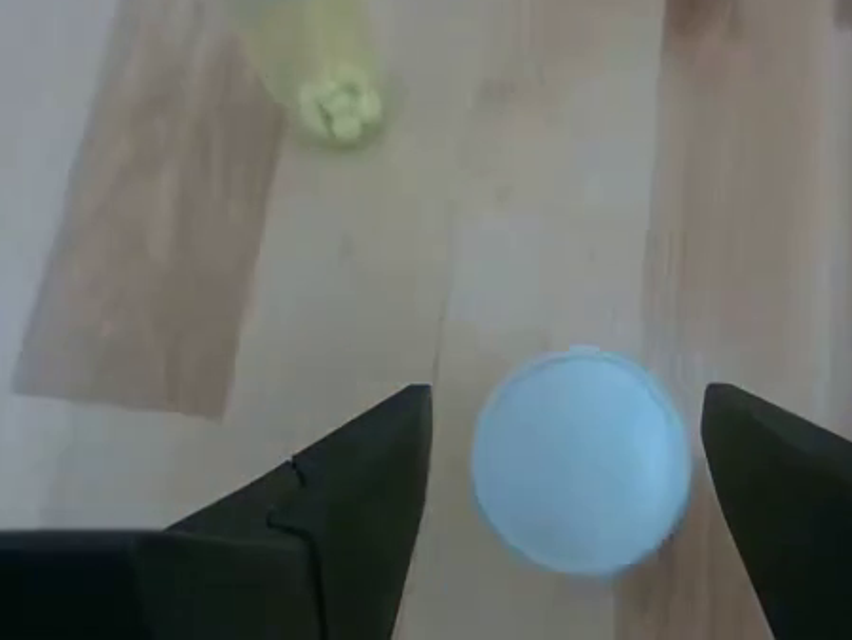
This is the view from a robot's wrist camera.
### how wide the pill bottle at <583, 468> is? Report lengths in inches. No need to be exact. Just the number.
1

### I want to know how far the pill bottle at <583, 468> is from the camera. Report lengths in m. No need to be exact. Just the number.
0.08

